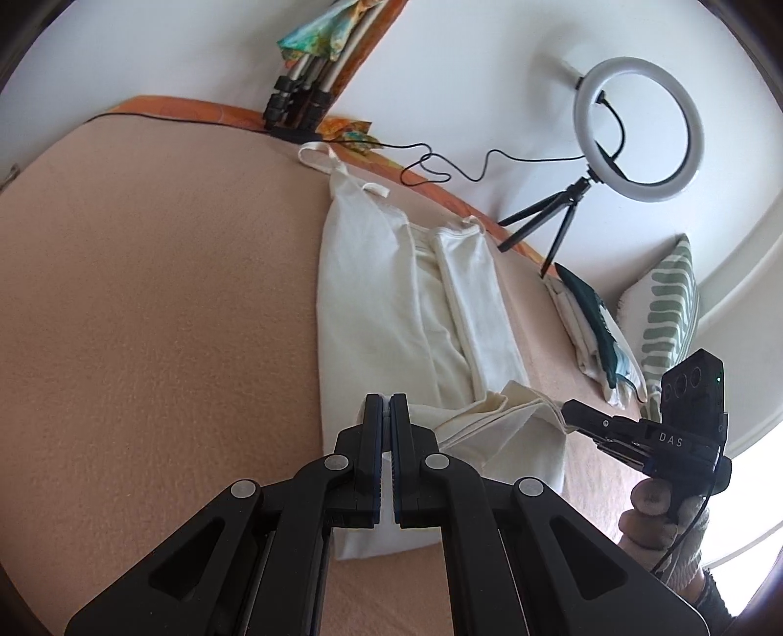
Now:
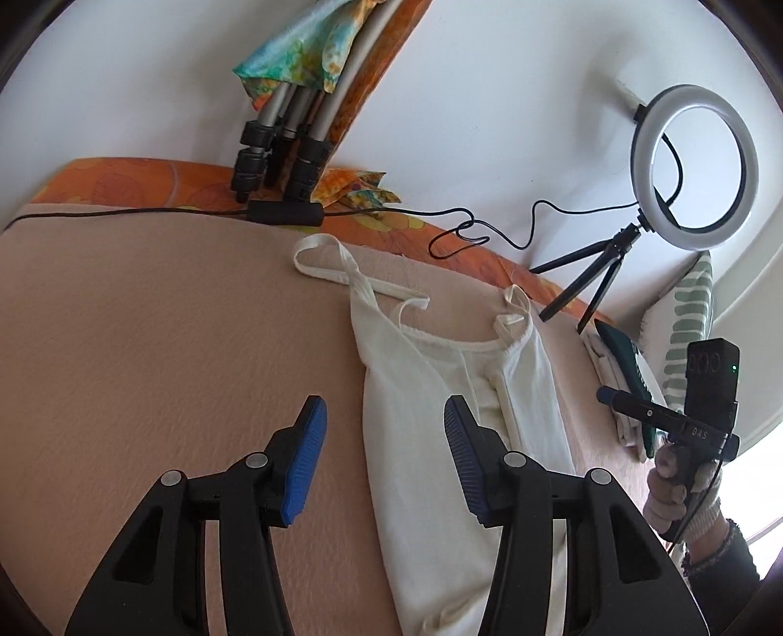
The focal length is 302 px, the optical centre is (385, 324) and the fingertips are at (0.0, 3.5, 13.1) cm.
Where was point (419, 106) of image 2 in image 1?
[397, 77]
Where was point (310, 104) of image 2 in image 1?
[321, 69]
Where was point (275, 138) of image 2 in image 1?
[296, 91]
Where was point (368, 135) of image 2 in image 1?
[361, 96]
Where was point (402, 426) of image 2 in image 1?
[349, 230]
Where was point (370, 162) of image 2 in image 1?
[360, 114]
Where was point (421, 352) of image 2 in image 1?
[373, 204]
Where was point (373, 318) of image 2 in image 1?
[342, 178]
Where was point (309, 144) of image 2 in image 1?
[318, 94]
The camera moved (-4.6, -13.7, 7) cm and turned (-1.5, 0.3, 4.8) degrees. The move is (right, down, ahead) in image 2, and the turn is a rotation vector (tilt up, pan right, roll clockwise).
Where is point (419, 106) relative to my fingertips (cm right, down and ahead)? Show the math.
Match in image 1: (397, 77)
Lens distortion: too large to triangulate
Depth ≈ 23.5 cm
Right of the camera ≈ 3.2 cm
Down from the camera ≈ -21.0 cm
Offset = (right, down, depth) − fingertips = (3.2, -21.0, 23.5) − (0.0, 3.5, 13.1) = (3.2, -24.5, 10.4) cm
Between the fingers? no
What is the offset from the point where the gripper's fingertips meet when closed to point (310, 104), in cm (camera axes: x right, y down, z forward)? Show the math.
Match in image 1: (321, 69)
Lens distortion: too large to triangulate
Depth ≈ 18.1 cm
Right of the camera ≈ -5.8 cm
Down from the camera ≈ -16.8 cm
Offset = (right, down, depth) − fingertips = (-5.8, -16.8, 18.1) − (0.0, 3.5, 13.1) = (-5.8, -20.3, 5.0) cm
Between the fingers? no
